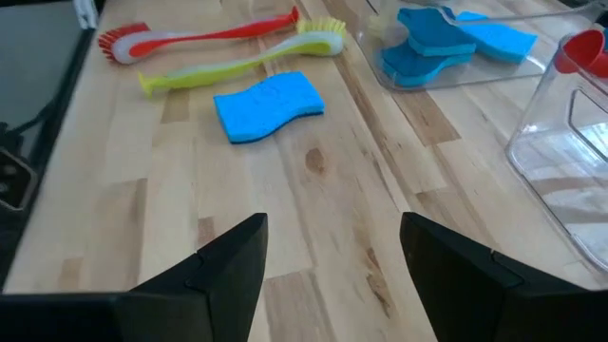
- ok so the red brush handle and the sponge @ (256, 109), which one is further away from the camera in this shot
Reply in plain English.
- Of the red brush handle and the sponge @ (256, 109), the camera is farther from the red brush handle.
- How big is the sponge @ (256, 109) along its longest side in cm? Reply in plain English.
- The object referred to as the sponge @ (256, 109) is roughly 10.5 cm long.
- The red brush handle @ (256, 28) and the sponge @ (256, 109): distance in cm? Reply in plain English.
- Between the red brush handle @ (256, 28) and the sponge @ (256, 109), the distance is 16.7 cm.
